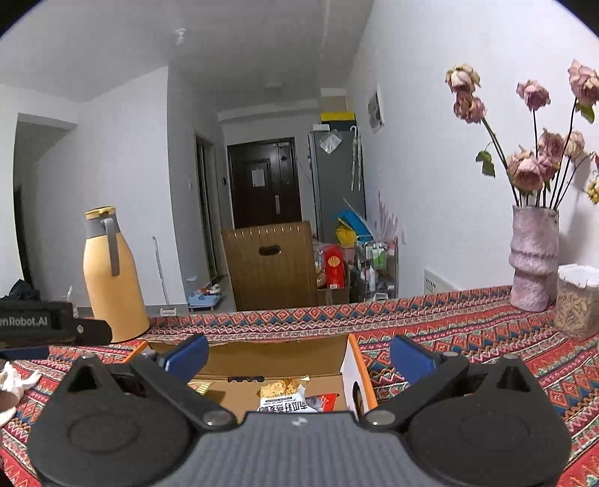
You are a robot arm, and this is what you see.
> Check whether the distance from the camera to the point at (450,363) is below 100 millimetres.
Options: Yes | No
Yes
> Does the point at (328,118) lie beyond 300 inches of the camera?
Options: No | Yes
No
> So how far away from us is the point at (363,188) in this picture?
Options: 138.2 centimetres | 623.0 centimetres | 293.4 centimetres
293.4 centimetres
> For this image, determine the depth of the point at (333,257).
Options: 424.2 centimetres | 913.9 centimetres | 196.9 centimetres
196.9 centimetres
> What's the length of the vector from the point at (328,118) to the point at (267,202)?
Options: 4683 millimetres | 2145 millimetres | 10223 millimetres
2145 millimetres
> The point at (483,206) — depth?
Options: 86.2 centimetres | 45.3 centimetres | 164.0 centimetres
86.2 centimetres
